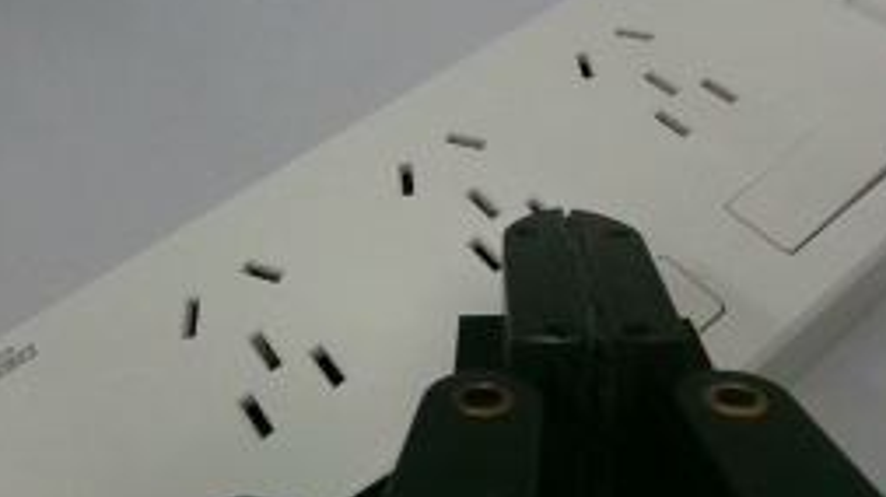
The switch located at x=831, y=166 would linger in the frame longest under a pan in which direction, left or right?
right
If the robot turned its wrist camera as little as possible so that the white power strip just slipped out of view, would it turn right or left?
left
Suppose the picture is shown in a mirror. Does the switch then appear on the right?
no
